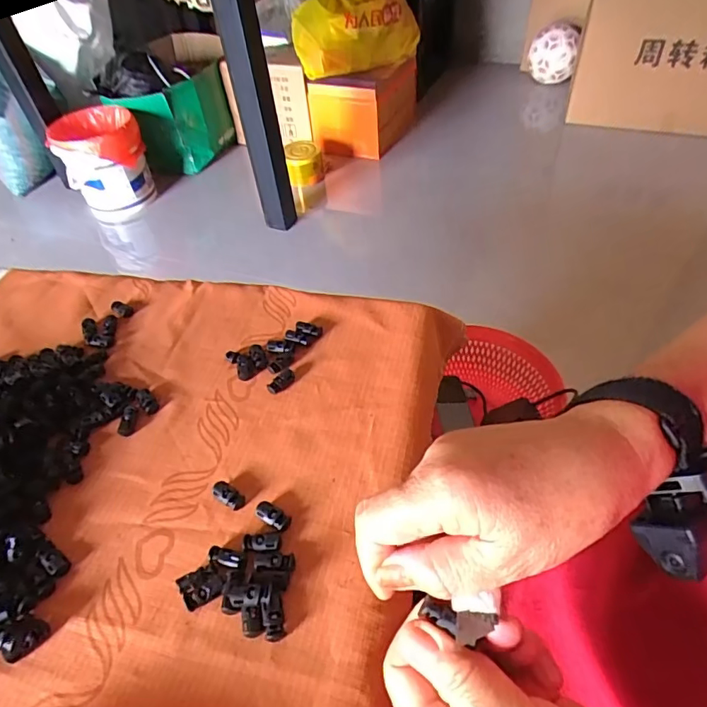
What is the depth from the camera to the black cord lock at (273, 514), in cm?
37.4
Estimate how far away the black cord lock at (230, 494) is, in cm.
39.0
